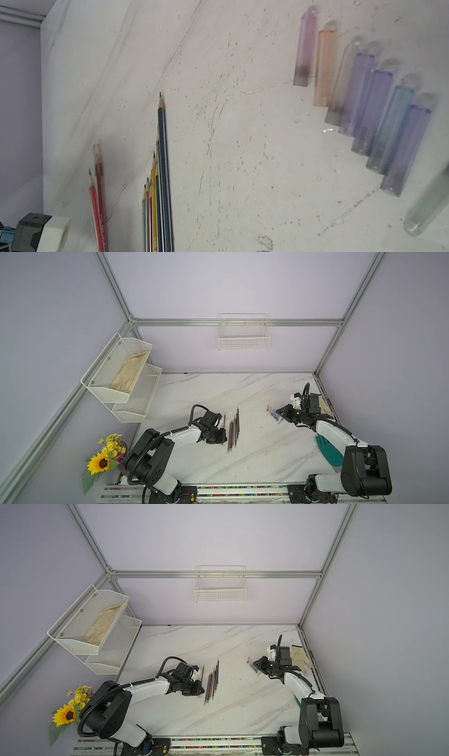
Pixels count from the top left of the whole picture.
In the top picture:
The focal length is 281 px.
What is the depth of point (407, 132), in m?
0.154
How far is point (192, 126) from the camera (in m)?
0.287
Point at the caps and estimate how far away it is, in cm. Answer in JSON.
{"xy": [373, 106], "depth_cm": 16.5}
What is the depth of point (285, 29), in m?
0.211
